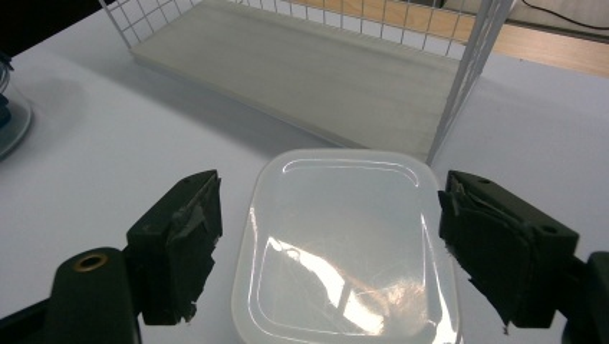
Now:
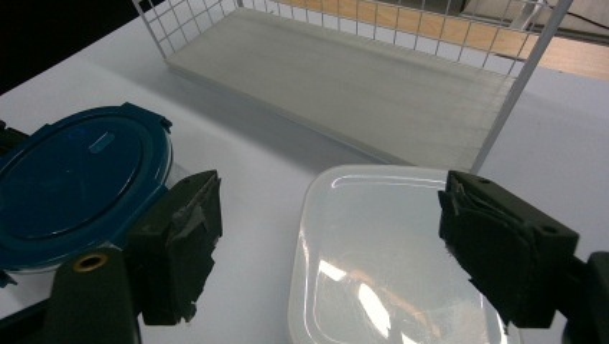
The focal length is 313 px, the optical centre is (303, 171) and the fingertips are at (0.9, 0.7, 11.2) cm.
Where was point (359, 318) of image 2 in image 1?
[303, 300]
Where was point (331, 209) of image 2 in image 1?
[281, 194]
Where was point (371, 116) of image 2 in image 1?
[334, 104]
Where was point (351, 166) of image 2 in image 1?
[305, 151]
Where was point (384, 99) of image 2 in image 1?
[348, 87]
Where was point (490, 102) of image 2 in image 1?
[451, 88]
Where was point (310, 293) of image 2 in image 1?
[256, 274]
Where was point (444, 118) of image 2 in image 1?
[407, 104]
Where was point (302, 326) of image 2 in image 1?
[245, 308]
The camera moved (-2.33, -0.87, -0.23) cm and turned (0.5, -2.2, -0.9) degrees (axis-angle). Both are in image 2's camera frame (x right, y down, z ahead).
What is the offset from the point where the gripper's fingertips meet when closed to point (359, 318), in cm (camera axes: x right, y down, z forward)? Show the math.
In image 1: (303, 300)
Lens distortion: small
Without the rotation = (303, 300) rotated by (-0.5, 2.2, 0.9) degrees = (313, 303)
Shift in x = 313 - 359 = -46 px
Pixels from centre = 313 - 303 = 10 px
Depth = (focal length * move right - pixels from centre * move ahead) / shift = (313 * (-2.33) - 10 * (-0.23)) / (-46) = (-729.29 - (-2.3)) / (-46) = -726.99 / (-46) = 15.8 cm
Right of the camera = (x - centre x) * depth / focal length = (359 - 303) * 15.8 / 313 = 2.8 cm
Down from the camera = (y - centre y) * depth / focal length = (318 - 171) * 15.8 / 313 = 7.4 cm
From the fingertips = (right, down, depth) - fingertips = (2.8, 7.4, 15.8) - (0.9, 0.7, 11.2) = (1.9, 6.7, 4.6) cm
Would the fingertips close on that exact spot? no
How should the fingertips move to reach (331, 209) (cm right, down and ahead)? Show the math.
In image 1: (281, 194)
Lens distortion: small
Without the rotation = (281, 194) rotated by (-0.5, 2.2, 0.9) degrees = (293, 196)
Shift in x = 293 - 331 = -38 px
Pixels from centre = 293 - 303 = -10 px
Depth = (focal length * move right - pixels from centre * move ahead) / shift = (313 * (-2.33) - (-10) * (-0.23)) / (-38) = (-729.29 - 2.3) / (-38) = -731.59 / (-38) = 19.3 cm
Right of the camera = (x - centre x) * depth / focal length = (331 - 303) * 19.3 / 313 = 1.7 cm
Down from the camera = (y - centre y) * depth / focal length = (209 - 171) * 19.3 / 313 = 2.3 cm
From the fingertips = (right, down, depth) - fingertips = (1.7, 2.3, 19.3) - (0.9, 0.7, 11.2) = (0.8, 1.6, 8.1) cm
Would the fingertips close on that exact spot? no
